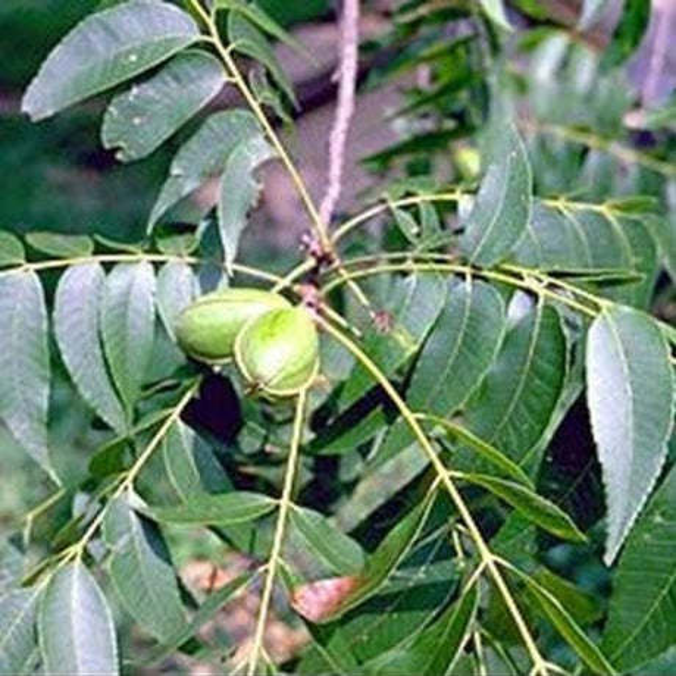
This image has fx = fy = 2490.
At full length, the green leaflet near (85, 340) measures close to 7.4 centimeters.
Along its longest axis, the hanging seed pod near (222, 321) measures 4.7 centimeters.
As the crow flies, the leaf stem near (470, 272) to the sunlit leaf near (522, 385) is 6.0 centimeters.
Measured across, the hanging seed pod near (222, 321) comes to 2.7 centimeters.
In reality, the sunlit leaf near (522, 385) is 3.0 centimeters wide.
